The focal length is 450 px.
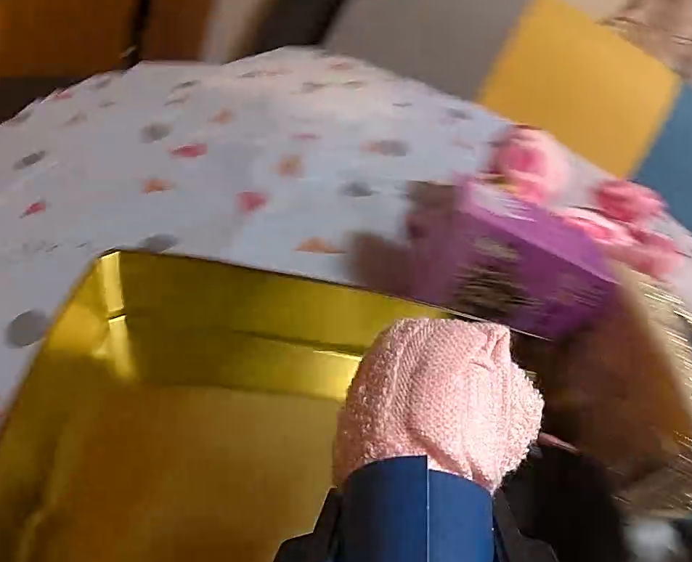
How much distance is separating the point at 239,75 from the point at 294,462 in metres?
0.59

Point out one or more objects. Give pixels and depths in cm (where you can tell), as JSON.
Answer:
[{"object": "purple box", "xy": [520, 270], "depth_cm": 25.7}, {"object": "tabletop", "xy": [200, 183], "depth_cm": 37.1}, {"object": "glittery gold box", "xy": [680, 386], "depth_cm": 19.2}, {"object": "pink spotted plush", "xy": [526, 160], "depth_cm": 33.7}, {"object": "blue band", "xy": [414, 531]}, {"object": "shiny gold tray", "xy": [142, 459], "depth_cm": 18.7}]

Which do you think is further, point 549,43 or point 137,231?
point 549,43

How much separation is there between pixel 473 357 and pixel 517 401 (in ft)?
0.05

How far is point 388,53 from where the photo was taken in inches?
35.15

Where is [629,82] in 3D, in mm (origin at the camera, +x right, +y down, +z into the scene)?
(582, -481, 771)

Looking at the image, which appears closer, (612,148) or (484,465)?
(484,465)

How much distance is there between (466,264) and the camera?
0.26 metres

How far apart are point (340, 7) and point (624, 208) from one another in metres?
0.83

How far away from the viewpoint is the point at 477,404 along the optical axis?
99 millimetres

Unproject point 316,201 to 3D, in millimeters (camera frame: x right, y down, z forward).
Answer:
(-27, -70, 390)

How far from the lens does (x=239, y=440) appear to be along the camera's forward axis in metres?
0.21

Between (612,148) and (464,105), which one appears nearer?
(464,105)

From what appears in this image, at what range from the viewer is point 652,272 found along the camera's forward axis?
0.29 m

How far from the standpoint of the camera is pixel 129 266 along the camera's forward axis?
0.23m

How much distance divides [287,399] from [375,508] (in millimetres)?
159

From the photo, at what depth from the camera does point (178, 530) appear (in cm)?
16.5

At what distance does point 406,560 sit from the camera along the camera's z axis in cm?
7.1
